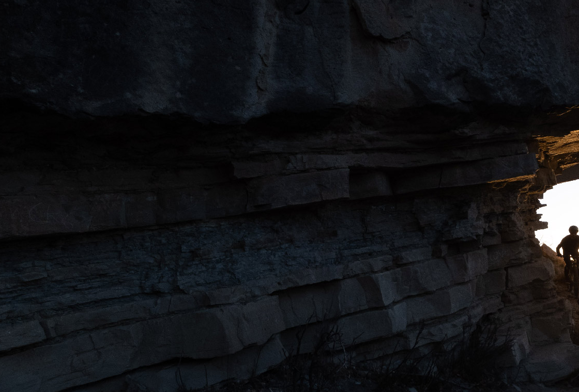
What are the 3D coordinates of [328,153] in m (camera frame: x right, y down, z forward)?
(0.31, -0.33, 3.94)

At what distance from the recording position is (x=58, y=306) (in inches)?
126

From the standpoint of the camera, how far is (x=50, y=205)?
3.21 m

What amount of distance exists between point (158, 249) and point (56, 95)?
3.94ft

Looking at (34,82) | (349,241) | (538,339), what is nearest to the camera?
(34,82)

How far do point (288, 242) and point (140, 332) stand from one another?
129cm

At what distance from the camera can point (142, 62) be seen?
3.09m

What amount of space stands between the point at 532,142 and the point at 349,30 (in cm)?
252

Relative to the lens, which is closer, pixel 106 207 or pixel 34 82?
pixel 34 82

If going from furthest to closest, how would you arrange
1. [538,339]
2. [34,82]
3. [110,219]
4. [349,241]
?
[538,339] > [349,241] > [110,219] > [34,82]

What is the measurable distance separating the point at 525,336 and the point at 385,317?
215 cm

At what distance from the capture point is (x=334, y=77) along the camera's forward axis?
11.8 feet

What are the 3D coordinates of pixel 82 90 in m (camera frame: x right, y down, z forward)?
(-1.15, -0.59, 2.96)

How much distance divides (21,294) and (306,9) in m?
2.61

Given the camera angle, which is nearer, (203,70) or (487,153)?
(203,70)

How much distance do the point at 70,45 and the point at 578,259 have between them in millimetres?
7451

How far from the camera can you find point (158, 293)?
137 inches

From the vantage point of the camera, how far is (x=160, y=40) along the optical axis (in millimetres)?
3132

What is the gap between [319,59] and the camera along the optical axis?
11.8 ft

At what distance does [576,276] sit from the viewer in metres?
7.32

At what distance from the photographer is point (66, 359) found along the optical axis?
3.07 m

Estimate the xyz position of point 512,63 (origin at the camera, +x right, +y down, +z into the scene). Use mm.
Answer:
(1913, -1135, 4165)

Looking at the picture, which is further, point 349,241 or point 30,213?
point 349,241
